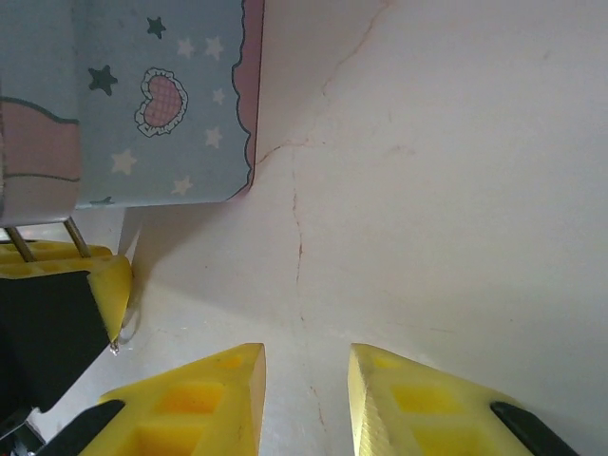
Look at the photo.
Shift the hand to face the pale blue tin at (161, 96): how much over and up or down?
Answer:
0.04 metres to the left / 0.06 metres up
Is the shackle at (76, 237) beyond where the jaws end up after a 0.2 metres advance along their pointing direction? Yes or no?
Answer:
no
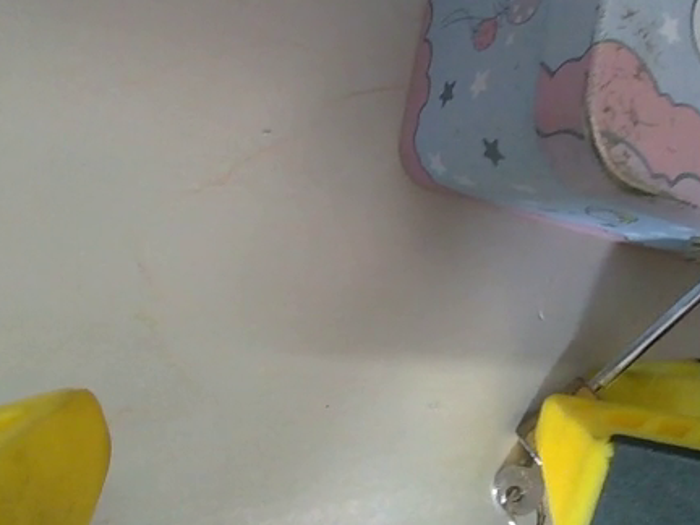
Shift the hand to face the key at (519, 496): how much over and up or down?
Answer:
0.03 metres to the right / 0.10 metres down
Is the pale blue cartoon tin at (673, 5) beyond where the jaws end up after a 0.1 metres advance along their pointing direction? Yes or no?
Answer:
no
